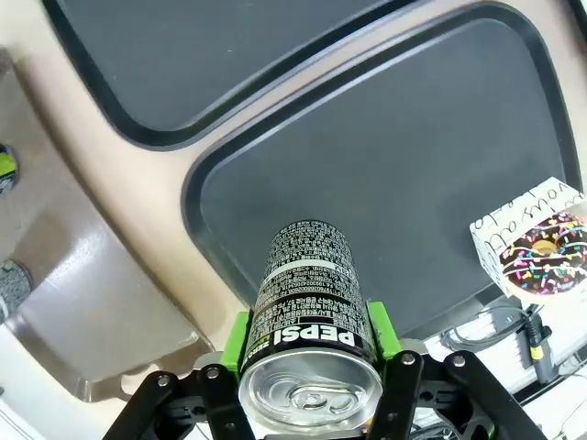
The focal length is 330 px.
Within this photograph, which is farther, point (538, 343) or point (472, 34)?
point (538, 343)

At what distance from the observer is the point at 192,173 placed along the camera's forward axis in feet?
0.822

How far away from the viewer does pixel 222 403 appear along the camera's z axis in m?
0.087

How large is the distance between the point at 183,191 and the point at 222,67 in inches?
3.96

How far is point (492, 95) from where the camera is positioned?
220 mm

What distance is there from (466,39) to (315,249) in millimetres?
202

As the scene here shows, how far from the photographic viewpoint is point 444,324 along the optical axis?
1.023 feet

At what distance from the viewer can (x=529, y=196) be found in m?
0.246

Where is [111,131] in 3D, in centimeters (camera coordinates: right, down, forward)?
(-15.1, -7.7, 24.1)

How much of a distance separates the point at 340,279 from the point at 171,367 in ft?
0.938

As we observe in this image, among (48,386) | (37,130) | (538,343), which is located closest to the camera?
(37,130)

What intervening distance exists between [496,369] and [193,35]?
0.767 m

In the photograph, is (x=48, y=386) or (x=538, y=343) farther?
(x=538, y=343)

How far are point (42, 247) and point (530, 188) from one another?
49.2 cm

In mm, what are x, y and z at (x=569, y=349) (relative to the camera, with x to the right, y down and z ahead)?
(676, 307, 568)

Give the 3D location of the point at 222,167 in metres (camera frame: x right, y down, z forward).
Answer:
(-0.055, -0.044, 0.252)

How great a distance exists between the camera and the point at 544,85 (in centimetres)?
20.9

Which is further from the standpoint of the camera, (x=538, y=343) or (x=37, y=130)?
(x=538, y=343)

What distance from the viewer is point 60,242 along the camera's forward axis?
28.1cm

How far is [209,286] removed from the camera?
299 mm

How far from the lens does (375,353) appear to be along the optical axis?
0.364 ft

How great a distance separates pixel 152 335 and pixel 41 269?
0.495ft

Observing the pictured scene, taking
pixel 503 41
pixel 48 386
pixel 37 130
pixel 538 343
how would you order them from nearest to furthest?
pixel 503 41 → pixel 37 130 → pixel 48 386 → pixel 538 343
